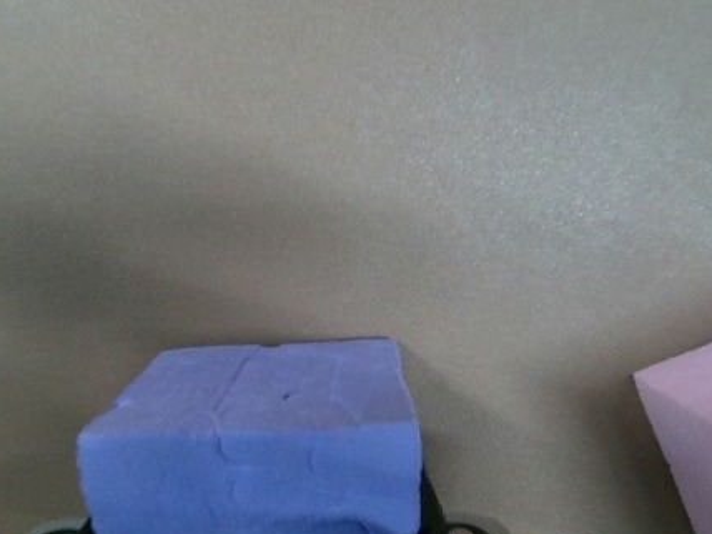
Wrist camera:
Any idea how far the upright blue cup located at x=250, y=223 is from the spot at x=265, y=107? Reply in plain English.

I don't see any upright blue cup in this image.

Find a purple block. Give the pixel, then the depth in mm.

x=257, y=471, 109 mm

